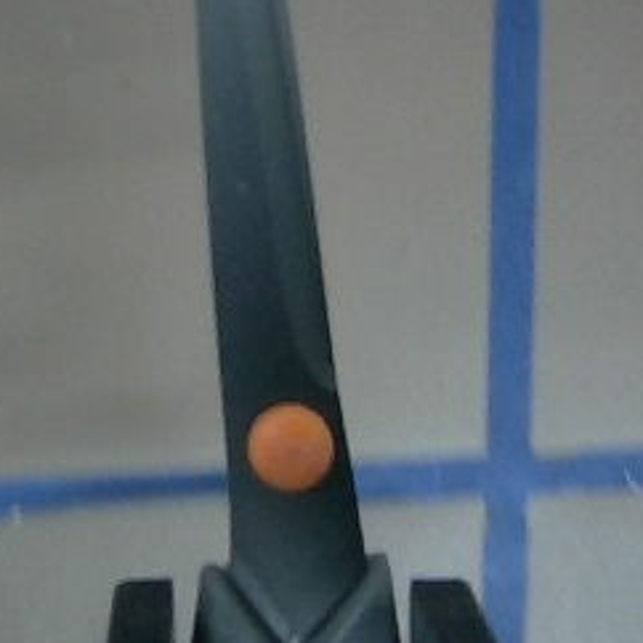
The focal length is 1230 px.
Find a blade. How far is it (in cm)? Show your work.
Position in the image: (296, 551)
Edge pixels: (207, 194), (310, 187)
Size in pixels = sqrt((310 - 207)^2 + (194 - 187)^2) = 103 px
True size: about 1.2 cm
Depth = focal length * true size / size in pixels = 1230 * 1.2 / 103 = 14.3 cm
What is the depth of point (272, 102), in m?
0.145
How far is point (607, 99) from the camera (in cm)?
26.1
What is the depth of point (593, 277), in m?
0.267
